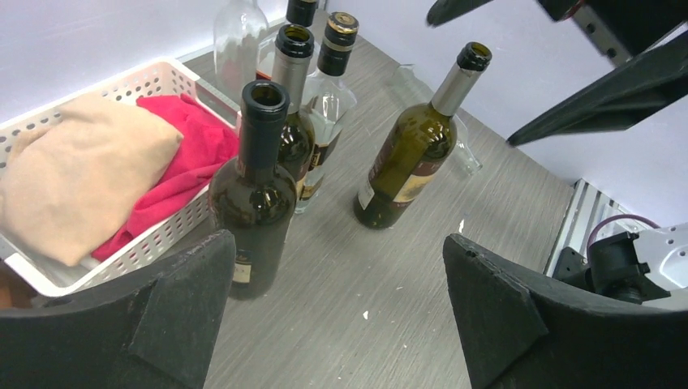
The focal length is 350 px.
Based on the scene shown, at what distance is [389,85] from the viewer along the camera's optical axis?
744mm

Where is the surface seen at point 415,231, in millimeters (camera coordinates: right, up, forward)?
(114, -55, 554)

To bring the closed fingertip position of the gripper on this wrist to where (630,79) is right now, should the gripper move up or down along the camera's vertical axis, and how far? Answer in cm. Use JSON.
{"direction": "up", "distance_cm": 7.4}

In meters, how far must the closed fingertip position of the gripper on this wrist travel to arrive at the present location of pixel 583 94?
0.144

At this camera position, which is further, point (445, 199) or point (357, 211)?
point (445, 199)

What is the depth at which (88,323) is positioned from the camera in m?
0.065

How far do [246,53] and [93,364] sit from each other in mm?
415

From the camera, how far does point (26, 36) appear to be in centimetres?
43.6

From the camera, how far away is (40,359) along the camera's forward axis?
5.6 cm

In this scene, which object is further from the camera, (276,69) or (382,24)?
(382,24)

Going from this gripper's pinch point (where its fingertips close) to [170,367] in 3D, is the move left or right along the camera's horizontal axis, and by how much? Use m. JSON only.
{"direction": "left", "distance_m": 0.045}

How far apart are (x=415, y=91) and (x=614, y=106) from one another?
0.599 metres

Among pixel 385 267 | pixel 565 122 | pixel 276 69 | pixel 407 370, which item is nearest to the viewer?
pixel 565 122

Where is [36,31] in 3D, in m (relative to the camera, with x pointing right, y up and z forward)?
(-0.389, 0.210, 0.441)

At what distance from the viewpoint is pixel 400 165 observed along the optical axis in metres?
0.414

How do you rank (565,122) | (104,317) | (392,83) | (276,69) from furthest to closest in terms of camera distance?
(392,83), (276,69), (565,122), (104,317)

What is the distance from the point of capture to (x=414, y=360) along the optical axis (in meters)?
0.441

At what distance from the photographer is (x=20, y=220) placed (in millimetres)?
341

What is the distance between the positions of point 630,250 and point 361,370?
37.5 cm

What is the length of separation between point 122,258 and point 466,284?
0.352 metres

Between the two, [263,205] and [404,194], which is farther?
[404,194]

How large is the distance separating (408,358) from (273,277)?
19.8 centimetres

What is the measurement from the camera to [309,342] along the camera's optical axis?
0.420 meters

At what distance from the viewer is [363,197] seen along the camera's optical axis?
496 millimetres

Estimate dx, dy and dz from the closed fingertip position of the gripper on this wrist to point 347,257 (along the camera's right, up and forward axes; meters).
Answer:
(0.008, -0.068, 0.347)

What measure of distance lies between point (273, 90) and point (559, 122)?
16.4cm

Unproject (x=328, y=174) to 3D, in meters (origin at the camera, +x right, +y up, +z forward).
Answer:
(-0.024, 0.036, 0.569)
